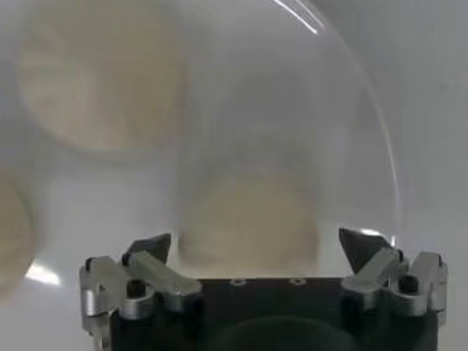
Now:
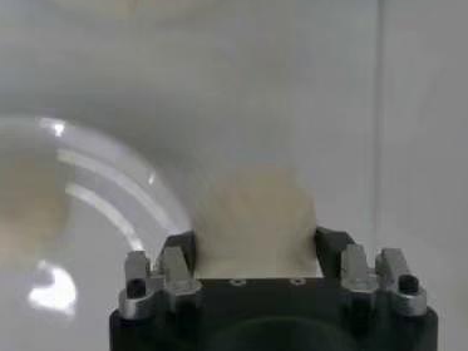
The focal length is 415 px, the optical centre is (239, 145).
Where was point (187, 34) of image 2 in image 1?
out of view
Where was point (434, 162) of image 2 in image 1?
out of view
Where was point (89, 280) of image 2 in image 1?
[221, 186]
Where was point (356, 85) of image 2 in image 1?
out of view
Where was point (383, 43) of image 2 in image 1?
out of view
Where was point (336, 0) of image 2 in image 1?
out of view
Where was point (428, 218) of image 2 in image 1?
out of view
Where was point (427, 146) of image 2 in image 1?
out of view
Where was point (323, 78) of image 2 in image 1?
out of view
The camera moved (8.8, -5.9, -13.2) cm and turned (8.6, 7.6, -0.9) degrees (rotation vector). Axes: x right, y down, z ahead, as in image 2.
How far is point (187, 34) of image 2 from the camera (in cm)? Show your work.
In image 1: out of view, so can't triangulate
Depth by eye ≈ 41.4 cm
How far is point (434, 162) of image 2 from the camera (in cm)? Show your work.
In image 1: out of view, so can't triangulate
Depth by eye ≈ 48.4 cm
